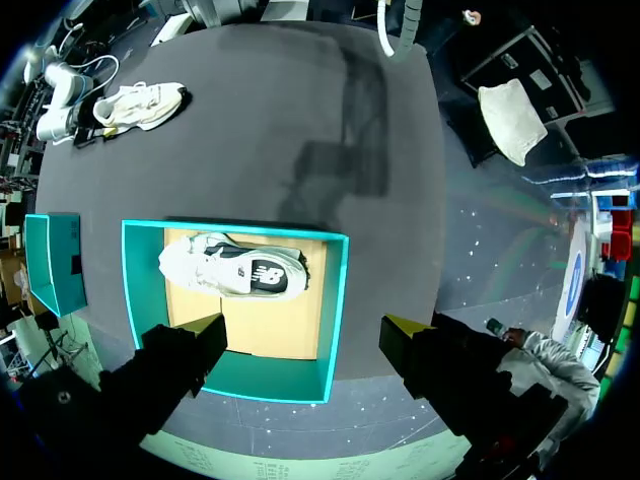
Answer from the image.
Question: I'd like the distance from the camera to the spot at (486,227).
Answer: 1263mm

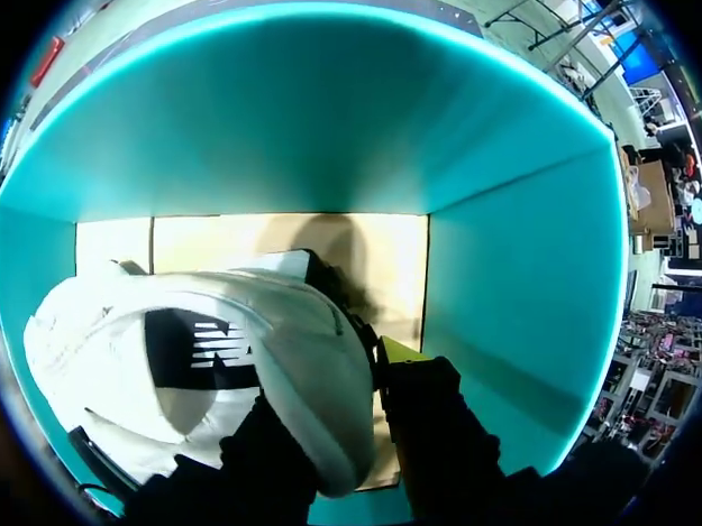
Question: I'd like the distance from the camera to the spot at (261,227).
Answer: 146mm

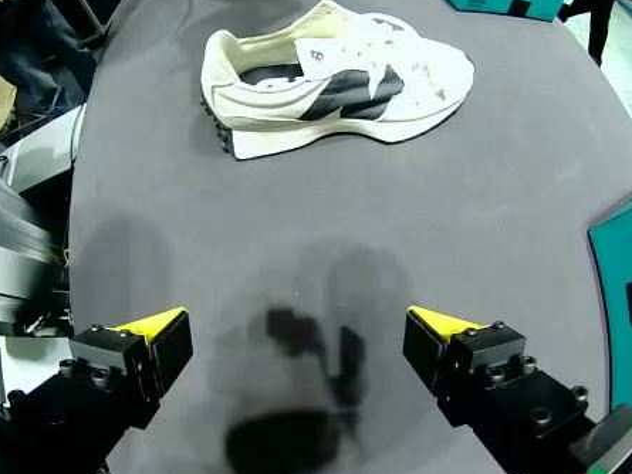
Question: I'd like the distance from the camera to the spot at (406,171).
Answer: 286mm

